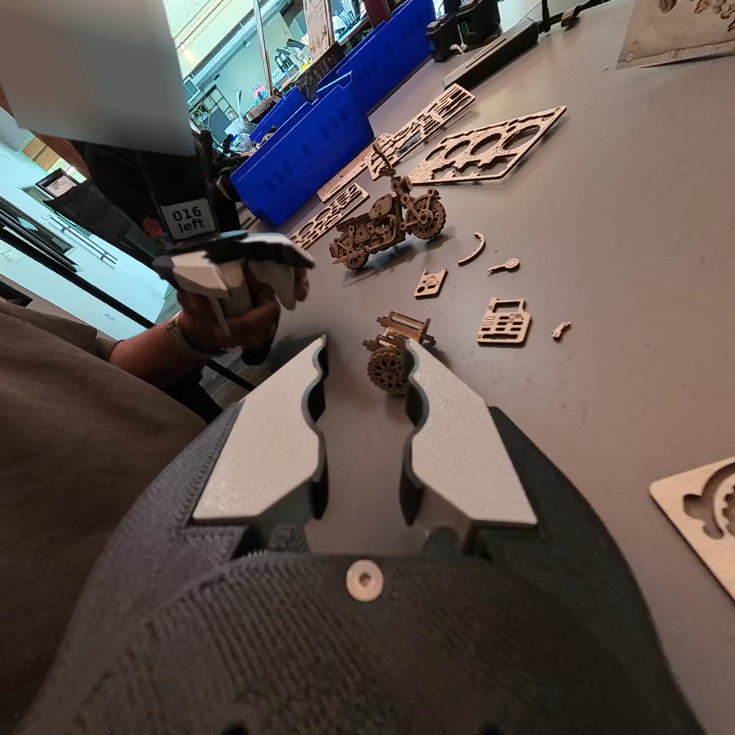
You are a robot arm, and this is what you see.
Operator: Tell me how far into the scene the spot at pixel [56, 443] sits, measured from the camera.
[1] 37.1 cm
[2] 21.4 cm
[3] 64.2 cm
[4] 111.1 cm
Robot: [2] 21.4 cm
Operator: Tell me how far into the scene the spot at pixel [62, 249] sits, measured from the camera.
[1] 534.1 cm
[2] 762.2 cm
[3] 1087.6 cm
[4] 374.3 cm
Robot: [4] 374.3 cm
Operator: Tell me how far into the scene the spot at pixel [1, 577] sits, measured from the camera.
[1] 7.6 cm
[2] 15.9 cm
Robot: [2] 15.9 cm
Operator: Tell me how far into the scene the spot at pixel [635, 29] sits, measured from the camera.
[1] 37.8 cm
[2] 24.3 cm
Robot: [2] 24.3 cm
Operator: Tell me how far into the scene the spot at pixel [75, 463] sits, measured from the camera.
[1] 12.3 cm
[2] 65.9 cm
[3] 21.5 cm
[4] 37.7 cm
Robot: [3] 21.5 cm
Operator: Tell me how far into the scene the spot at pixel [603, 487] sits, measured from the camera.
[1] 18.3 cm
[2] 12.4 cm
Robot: [2] 12.4 cm
